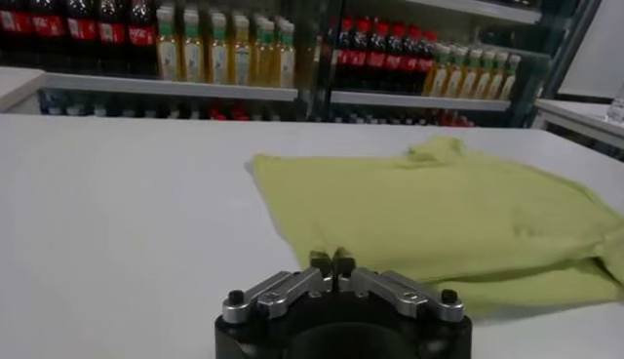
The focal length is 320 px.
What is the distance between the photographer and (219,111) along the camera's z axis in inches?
44.49

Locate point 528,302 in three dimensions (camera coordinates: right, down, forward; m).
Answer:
(0.194, 0.106, 0.285)

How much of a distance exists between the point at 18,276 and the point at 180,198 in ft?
0.484

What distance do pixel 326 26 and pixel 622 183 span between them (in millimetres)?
784

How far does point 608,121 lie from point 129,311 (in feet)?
4.745

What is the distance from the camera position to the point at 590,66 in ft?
7.491

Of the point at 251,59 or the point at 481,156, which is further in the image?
the point at 251,59

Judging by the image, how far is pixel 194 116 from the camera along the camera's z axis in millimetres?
1134

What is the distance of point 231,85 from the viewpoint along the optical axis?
3.348ft

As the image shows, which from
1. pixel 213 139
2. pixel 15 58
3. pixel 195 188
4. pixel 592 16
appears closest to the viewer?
pixel 195 188

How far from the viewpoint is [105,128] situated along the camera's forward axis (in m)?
0.472

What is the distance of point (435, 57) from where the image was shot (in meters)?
1.242

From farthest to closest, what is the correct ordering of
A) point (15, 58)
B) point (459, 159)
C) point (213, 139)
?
point (15, 58) → point (459, 159) → point (213, 139)

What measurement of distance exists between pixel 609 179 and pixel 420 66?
760 millimetres

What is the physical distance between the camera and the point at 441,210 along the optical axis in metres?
0.414

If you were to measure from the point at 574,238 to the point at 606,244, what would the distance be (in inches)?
1.17

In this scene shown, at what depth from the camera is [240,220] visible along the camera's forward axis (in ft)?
1.106

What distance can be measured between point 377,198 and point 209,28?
83.2 centimetres

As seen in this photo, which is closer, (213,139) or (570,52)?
(213,139)

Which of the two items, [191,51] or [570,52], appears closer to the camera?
[191,51]

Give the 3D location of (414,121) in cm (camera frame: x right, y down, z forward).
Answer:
(47.3, -29.0, 148.0)

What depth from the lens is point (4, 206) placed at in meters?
0.303

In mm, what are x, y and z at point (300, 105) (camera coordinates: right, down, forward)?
(-39, -266, 1090)
